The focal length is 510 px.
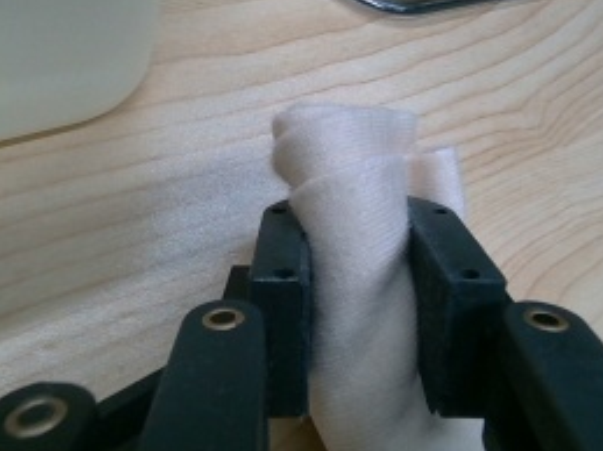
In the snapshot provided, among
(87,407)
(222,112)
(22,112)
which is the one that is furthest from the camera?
(222,112)

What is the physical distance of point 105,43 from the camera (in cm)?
10.0

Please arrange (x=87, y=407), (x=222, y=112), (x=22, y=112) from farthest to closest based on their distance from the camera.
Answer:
(x=222, y=112) > (x=22, y=112) > (x=87, y=407)

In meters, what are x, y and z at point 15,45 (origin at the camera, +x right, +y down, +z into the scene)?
(-0.051, -0.032, 0.088)

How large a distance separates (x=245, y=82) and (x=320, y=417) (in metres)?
0.094

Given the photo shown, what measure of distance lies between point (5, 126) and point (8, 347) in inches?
1.80

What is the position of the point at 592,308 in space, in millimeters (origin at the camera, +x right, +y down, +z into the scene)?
(85, 24, 146)

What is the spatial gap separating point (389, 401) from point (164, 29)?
116mm

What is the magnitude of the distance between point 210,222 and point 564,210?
11.2 cm

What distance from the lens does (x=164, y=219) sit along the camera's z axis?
11.8 centimetres

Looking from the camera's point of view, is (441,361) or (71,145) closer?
(441,361)

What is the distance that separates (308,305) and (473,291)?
1.02 inches

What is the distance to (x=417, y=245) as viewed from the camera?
8.9cm

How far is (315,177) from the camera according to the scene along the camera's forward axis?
3.43 inches

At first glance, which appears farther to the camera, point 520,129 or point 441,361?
point 520,129

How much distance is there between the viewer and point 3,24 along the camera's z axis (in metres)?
0.083

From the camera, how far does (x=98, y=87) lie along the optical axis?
11.1 centimetres

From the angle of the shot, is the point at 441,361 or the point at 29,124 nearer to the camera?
the point at 441,361

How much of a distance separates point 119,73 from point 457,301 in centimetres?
8.6

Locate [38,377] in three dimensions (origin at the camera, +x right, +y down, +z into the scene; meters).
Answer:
(-0.050, 0.029, 0.098)

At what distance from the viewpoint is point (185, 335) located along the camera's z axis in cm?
6.8

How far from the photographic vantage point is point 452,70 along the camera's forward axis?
0.173 meters

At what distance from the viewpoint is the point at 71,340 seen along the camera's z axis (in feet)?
0.335
